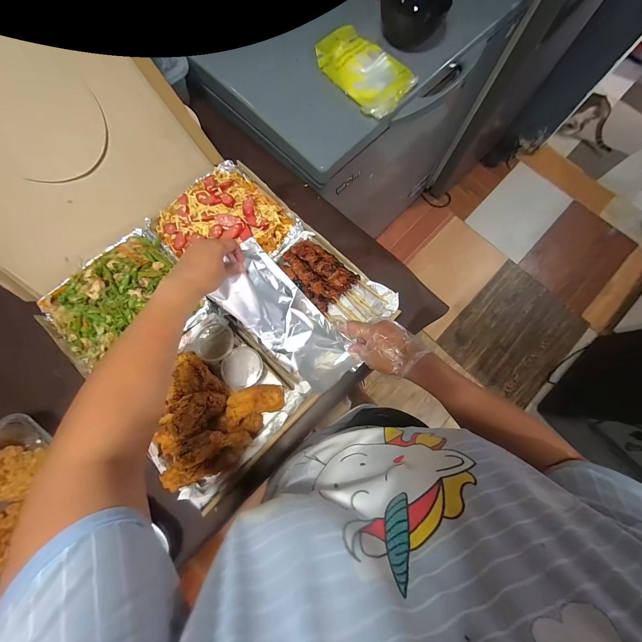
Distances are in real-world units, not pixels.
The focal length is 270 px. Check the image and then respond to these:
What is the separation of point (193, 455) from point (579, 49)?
1.890 metres

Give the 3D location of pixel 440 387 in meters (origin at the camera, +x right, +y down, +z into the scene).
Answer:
(0.153, 0.086, 0.348)

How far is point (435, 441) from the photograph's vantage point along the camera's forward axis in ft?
0.905

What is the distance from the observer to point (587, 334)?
4.162 ft

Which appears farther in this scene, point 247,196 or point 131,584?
point 247,196

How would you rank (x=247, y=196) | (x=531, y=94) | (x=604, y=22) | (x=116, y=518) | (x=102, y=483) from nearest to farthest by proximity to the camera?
(x=116, y=518)
(x=102, y=483)
(x=247, y=196)
(x=604, y=22)
(x=531, y=94)

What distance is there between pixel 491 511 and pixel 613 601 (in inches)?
2.45

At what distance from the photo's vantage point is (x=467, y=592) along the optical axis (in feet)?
0.517

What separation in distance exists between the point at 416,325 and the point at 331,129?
0.654 metres

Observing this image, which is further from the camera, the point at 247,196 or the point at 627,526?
the point at 247,196

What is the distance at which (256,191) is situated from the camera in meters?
0.528

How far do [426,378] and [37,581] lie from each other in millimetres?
360

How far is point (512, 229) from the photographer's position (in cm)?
148.8

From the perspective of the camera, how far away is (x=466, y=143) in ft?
3.784

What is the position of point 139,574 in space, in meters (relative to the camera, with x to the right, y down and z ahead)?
(-0.109, 0.152, 0.163)

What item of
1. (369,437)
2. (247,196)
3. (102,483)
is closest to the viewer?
(102,483)

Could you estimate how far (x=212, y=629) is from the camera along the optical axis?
15.9 centimetres

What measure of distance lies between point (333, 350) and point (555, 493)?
0.995 feet

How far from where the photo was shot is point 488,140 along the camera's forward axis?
153.4 centimetres

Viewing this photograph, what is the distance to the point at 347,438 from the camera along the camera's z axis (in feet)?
1.115

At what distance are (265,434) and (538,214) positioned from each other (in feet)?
5.706

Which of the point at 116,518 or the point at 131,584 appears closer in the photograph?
the point at 131,584

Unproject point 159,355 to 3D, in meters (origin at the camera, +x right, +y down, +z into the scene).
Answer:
(-0.165, 0.036, 0.277)
